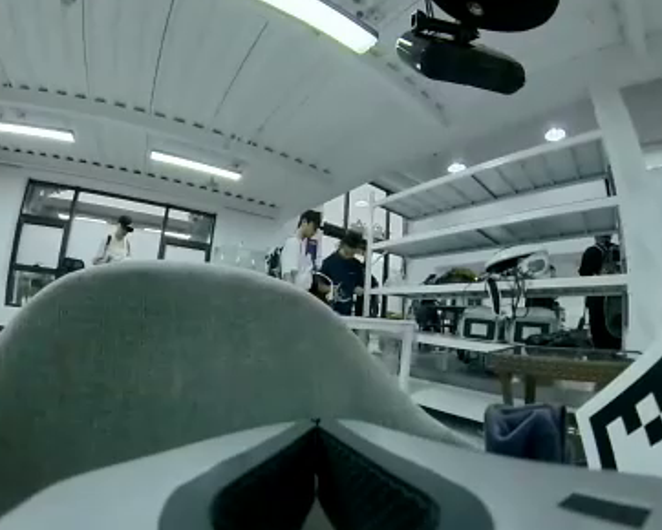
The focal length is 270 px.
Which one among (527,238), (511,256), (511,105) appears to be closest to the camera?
(511,256)

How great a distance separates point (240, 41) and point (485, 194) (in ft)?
8.05

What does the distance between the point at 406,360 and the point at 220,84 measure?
3.08 m

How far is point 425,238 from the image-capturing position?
2.16 metres

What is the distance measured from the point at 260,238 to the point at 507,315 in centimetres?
459.5

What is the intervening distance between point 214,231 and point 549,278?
4.82m

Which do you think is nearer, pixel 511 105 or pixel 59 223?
pixel 511 105

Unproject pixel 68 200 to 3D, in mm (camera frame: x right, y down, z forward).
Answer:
(-4185, -1127, 3307)

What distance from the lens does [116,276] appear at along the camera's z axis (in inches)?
6.83

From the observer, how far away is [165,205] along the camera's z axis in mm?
4280

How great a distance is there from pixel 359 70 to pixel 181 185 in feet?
12.38

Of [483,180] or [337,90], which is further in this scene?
[337,90]

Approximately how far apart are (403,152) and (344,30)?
7.193 feet

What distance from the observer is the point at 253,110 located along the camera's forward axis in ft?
9.20

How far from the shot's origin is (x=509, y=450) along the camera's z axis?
0.560 feet

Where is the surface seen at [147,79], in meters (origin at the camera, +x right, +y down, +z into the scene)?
(-1.808, -1.921, 2.165)

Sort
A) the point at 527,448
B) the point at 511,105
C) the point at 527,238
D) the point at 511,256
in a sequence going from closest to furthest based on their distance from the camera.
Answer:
the point at 527,448 < the point at 511,256 < the point at 527,238 < the point at 511,105

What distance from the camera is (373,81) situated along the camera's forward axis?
213.8 cm

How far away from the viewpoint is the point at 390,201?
2590 millimetres

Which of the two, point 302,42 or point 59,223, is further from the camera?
point 59,223

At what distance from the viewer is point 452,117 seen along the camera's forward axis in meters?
2.71

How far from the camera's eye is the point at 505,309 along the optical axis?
1.55 m

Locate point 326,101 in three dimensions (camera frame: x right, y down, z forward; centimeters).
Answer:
(-2.8, -171.4, 267.0)
